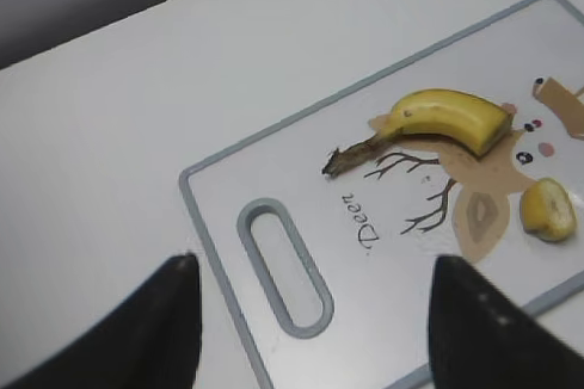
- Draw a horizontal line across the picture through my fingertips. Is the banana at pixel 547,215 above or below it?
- Above.
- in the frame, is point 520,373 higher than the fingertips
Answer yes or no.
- No.
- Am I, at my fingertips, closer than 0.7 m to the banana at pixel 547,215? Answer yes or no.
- Yes.
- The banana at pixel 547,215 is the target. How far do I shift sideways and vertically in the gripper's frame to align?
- Right: 0.158 m, down: 0.108 m.
